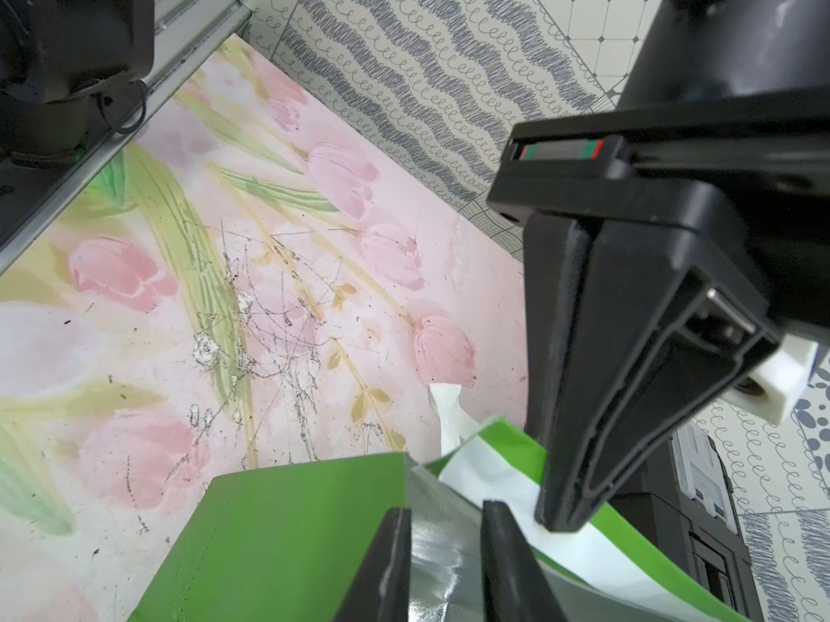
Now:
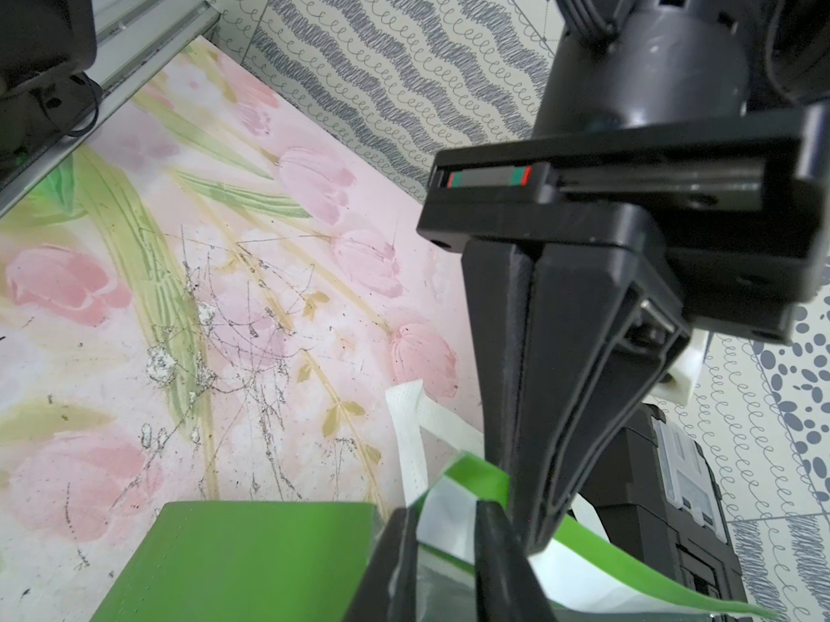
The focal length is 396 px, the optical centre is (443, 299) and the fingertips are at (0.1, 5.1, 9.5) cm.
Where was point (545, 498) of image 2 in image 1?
[581, 480]
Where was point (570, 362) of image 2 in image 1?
[618, 344]
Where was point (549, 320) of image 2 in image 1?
[600, 299]
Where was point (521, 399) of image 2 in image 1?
[565, 377]
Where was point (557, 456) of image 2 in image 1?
[597, 439]
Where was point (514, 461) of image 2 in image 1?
[552, 437]
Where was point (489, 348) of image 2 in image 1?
[540, 323]
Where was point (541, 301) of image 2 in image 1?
[593, 279]
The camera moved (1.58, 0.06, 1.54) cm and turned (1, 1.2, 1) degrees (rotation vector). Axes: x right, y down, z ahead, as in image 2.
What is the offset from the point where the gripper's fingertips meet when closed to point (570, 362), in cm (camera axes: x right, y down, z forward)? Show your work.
Match in image 1: (618, 344)
Lens distortion: small
With the camera's turn undone = (618, 344) rotated by (-1, -1.2, -1) degrees = (609, 348)
Parallax in x = 609 - 570 = 39 px
Pixels from centre = 609 - 443 = 166 px
Depth = (focal length × move right - pixels from centre × move ahead) / parallax = (396 × 1.58 - 166 × 1.54) / 39 = (625.68 - 255.64) / 39 = 370.04 / 39 = 9.5 cm
Right of the camera = (x - centre x) × depth / focal length = (570 - 443) × 9.5 / 396 = 3.0 cm
Down from the camera = (y - centre y) × depth / focal length = (362 - 299) × 9.5 / 396 = 1.5 cm
Offset = (right, down, depth) - fingertips = (3.0, 1.5, 9.5) - (0.1, 5.1, 9.5) = (2.9, -3.6, 0.0) cm
Would closing now pinch that exact spot? no
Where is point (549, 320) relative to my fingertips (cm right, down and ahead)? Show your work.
Match in image 1: (600, 299)
Lens distortion: small
With the camera's turn undone = (600, 299) rotated by (-1, -1.2, -1) degrees = (591, 303)
Parallax in x = 591 - 549 = 42 px
Pixels from centre = 591 - 443 = 148 px
Depth = (focal length × move right - pixels from centre × move ahead) / parallax = (396 × 1.58 - 148 × 1.54) / 42 = (625.68 - 227.92) / 42 = 397.76 / 42 = 9.5 cm
Right of the camera = (x - centre x) × depth / focal length = (549 - 443) × 9.5 / 396 = 2.5 cm
Down from the camera = (y - centre y) × depth / focal length = (320 - 299) × 9.5 / 396 = 0.5 cm
Offset = (right, down, depth) - fingertips = (2.5, 0.5, 9.5) - (0.1, 5.1, 9.5) = (2.4, -4.6, 0.0) cm
Would closing now pinch that exact spot? no
